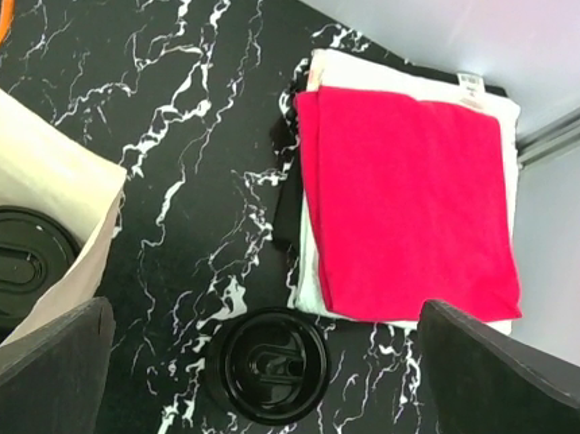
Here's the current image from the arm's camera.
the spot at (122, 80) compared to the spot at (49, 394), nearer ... spot at (49, 394)
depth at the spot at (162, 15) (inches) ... 21
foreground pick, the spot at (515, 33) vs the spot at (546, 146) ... spot at (515, 33)
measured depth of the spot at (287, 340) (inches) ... 17
